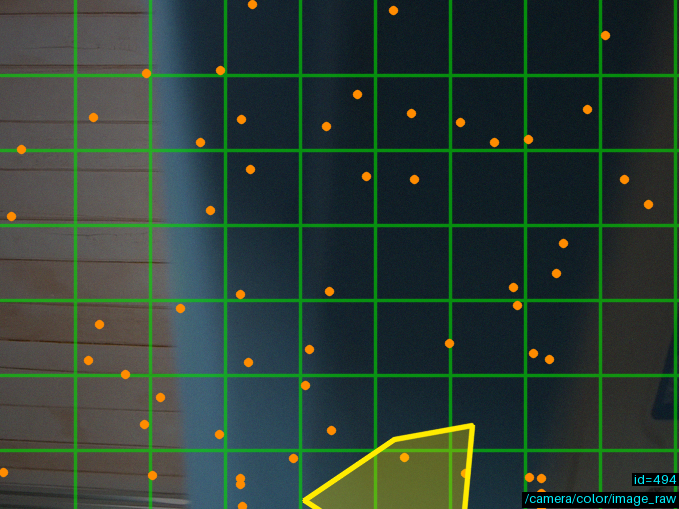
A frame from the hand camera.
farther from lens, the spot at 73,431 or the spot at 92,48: The spot at 73,431.
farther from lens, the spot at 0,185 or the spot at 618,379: The spot at 0,185.
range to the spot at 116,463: 60.4 centimeters.
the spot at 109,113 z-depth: 51.0 centimeters.
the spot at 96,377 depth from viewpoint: 57.8 centimeters.
